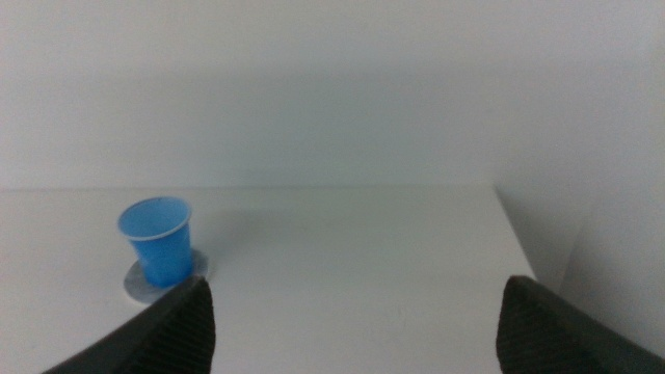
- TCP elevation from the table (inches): 10.5
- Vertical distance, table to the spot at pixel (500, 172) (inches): 0.8
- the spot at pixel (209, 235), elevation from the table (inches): 0.0
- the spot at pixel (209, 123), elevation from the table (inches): 4.2
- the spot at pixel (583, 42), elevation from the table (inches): 7.8
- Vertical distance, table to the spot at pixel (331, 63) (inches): 7.1
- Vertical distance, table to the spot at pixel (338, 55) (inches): 7.5
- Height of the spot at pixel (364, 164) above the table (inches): 1.5
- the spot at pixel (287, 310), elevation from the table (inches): 0.0
